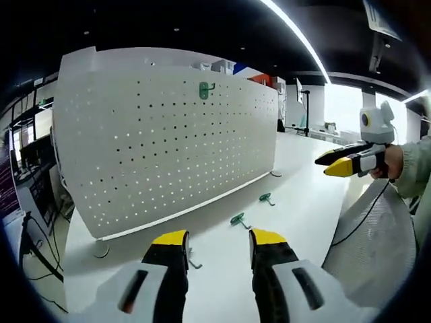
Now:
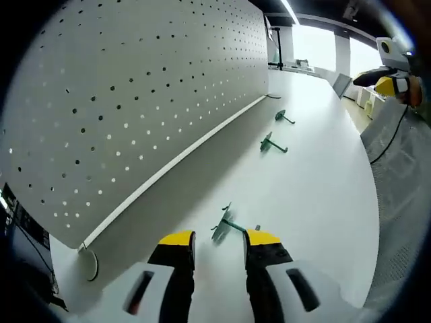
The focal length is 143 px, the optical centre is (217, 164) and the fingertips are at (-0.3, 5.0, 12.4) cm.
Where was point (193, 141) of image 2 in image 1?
[197, 203]
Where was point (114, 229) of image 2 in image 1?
[128, 238]
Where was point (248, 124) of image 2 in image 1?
[242, 198]
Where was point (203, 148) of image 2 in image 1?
[202, 209]
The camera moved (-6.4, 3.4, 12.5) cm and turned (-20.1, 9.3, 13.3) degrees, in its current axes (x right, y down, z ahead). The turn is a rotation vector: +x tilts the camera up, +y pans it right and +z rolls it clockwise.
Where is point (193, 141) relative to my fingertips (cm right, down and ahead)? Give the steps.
Match in image 1: (197, 203)
Lens distortion: too large to triangulate
Depth by eye ≈ 25.8 cm
Right of the camera ≈ -4.5 cm
Down from the camera ≈ -4.2 cm
From the fingertips = (right, down, depth) − fingertips = (-4.5, -4.2, 25.8) − (-0.3, 5.0, 12.4) = (-4.2, -9.2, 13.4) cm
Between the fingers? no
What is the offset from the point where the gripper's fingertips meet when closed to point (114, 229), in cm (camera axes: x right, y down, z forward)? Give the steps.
Match in image 1: (128, 238)
Lens distortion: too large to triangulate
Depth by eye ≈ 14.8 cm
Right of the camera ≈ -14.8 cm
Down from the camera ≈ 9.3 cm
From the fingertips = (right, down, depth) − fingertips = (-14.8, 9.3, 14.8) − (-0.3, 5.0, 12.4) = (-14.5, 4.3, 2.4) cm
Between the fingers? no
